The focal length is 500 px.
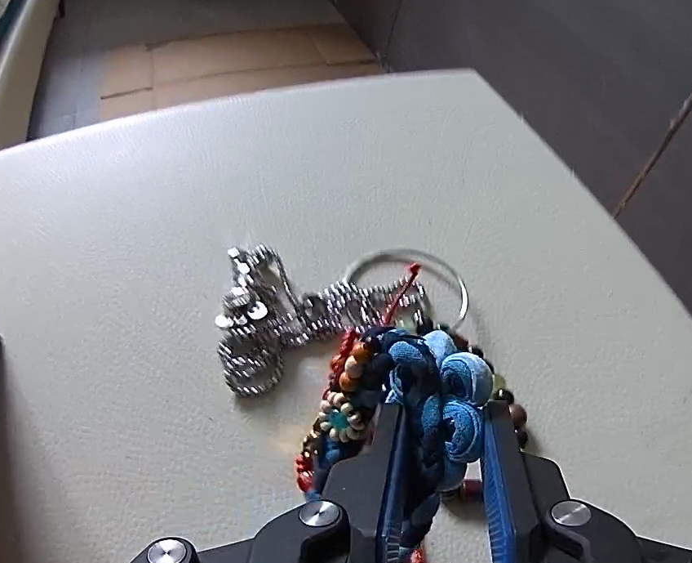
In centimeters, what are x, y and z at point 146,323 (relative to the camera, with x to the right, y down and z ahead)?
(-7.7, 1.6, 18.2)

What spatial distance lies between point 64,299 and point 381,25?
3.769ft

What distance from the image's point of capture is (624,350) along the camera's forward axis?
19.6 cm

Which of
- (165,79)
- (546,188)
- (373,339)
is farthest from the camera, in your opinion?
(165,79)

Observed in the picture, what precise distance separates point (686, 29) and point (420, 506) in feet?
2.02

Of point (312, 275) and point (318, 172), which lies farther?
point (318, 172)

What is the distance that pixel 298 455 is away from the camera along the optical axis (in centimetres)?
15.9

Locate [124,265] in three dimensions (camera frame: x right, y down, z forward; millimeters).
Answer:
(-94, -7, 197)

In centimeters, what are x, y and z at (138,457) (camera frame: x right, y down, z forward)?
(-7.2, 5.7, 15.2)

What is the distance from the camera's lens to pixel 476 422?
0.352ft

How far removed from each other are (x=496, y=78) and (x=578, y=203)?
641 mm

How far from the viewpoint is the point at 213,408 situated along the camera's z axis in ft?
0.55

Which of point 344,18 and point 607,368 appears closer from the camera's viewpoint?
point 607,368

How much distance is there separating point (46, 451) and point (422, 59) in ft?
3.41

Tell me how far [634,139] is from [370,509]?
650 millimetres

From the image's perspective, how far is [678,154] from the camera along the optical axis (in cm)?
50.4

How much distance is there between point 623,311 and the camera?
0.685 feet

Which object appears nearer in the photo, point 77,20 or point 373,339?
point 373,339

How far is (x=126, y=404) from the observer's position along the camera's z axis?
162mm

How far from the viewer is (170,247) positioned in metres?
0.20

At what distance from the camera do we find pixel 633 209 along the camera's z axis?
59.4 cm

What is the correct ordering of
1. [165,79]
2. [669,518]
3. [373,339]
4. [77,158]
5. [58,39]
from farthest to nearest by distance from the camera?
[58,39] > [165,79] > [77,158] > [669,518] > [373,339]

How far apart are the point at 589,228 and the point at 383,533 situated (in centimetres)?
21.6
